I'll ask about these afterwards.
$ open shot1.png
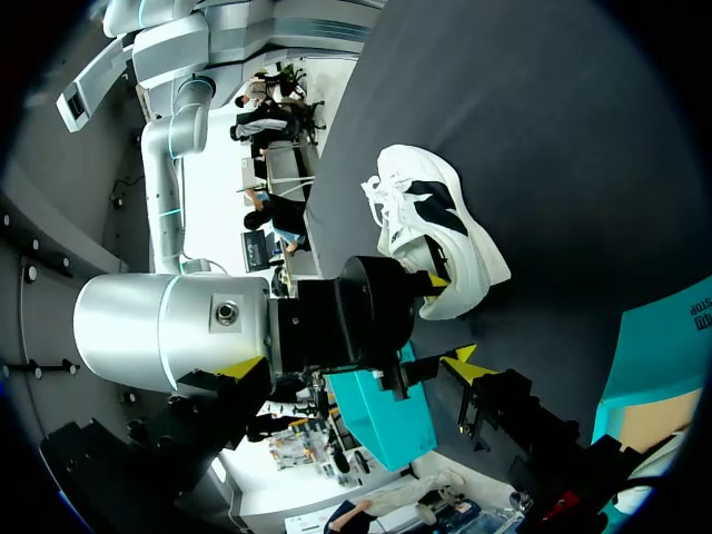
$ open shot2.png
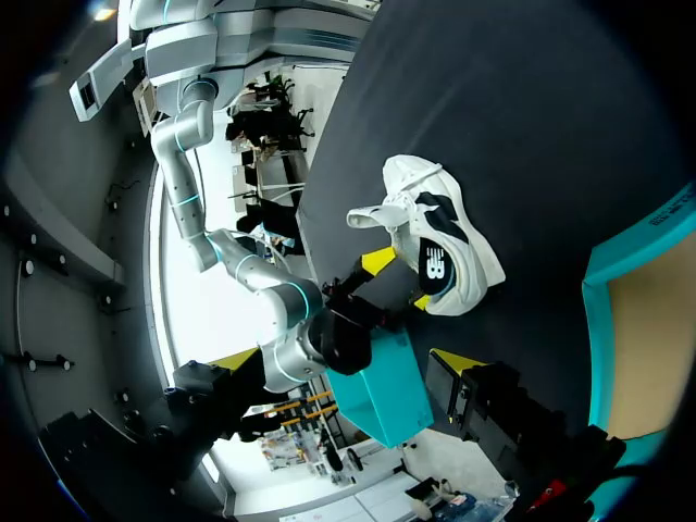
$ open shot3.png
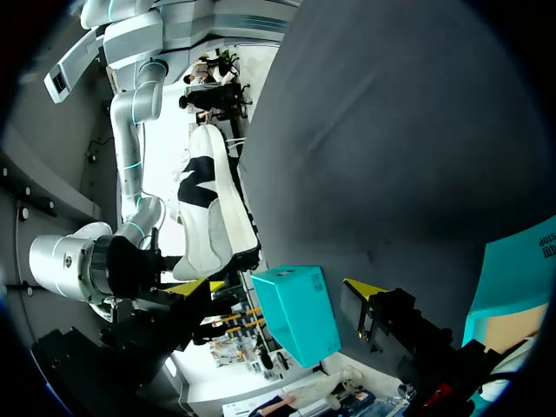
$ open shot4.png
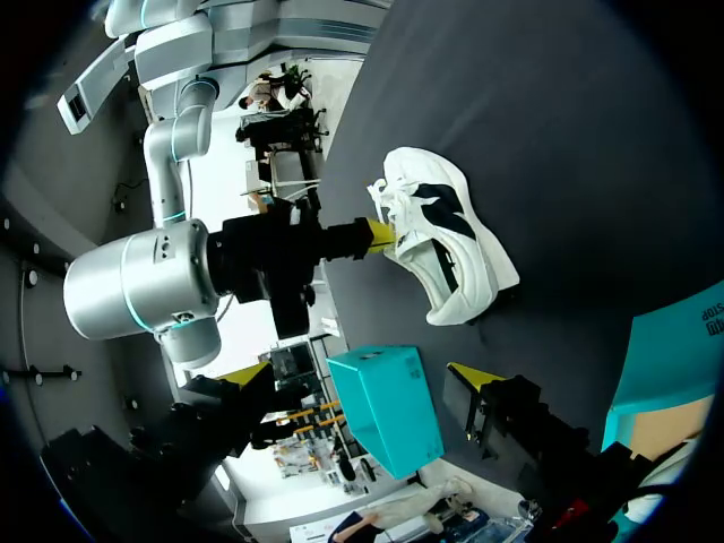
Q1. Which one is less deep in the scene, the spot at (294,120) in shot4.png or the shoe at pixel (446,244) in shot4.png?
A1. The shoe at pixel (446,244) in shot4.png.

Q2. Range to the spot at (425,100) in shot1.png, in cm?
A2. Roughly 29.0 cm.

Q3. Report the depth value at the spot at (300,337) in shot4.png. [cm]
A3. Roughly 306.7 cm.

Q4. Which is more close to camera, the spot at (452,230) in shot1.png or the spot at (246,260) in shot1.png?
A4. The spot at (452,230) in shot1.png.

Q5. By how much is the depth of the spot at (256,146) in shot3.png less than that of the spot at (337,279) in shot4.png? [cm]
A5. 16.6 cm.

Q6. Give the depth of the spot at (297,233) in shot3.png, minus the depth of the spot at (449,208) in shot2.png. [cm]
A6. 28.8 cm.

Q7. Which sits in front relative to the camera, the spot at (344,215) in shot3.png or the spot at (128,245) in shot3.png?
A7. The spot at (128,245) in shot3.png.

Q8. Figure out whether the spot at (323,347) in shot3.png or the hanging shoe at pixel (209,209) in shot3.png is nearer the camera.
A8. The hanging shoe at pixel (209,209) in shot3.png.

